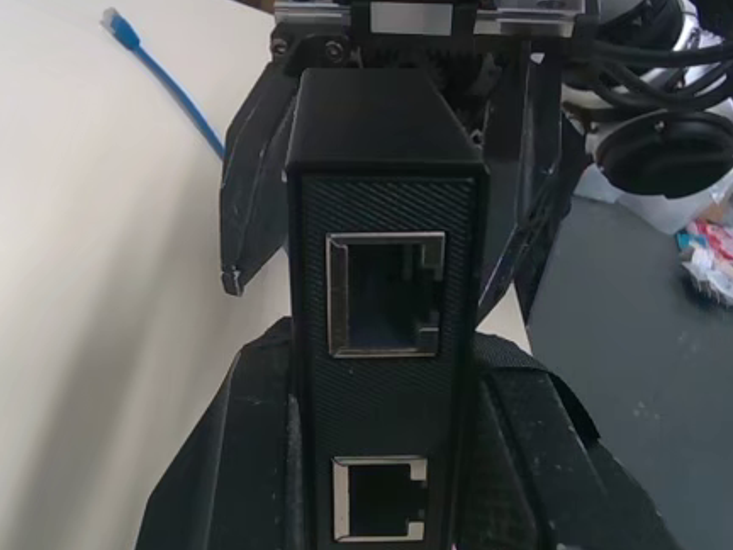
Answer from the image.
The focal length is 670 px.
### Is the spot at (x=392, y=359) at less than 6.9 in from the camera?
yes

### Figure out the depth difference between the spot at (x=659, y=157) and the closer spot at (x=33, y=476)
The spot at (x=659, y=157) is farther by 3.2 in.

### Is the spot at (x=97, y=459) at less than 22 in from the camera?
yes

### How far do you reckon the spot at (x=392, y=359) is from the spot at (x=501, y=95)?
They're about 3.6 in apart.

